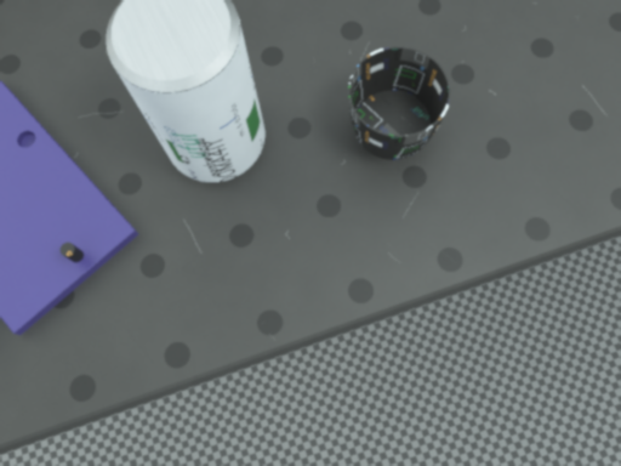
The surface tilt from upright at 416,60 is 3 deg.
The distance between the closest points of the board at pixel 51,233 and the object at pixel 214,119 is 0.05 m.
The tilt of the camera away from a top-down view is 17 deg.
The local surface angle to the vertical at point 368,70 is 4 deg.
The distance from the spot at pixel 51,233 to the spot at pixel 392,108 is 0.23 m.
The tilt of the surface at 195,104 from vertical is 0 deg.
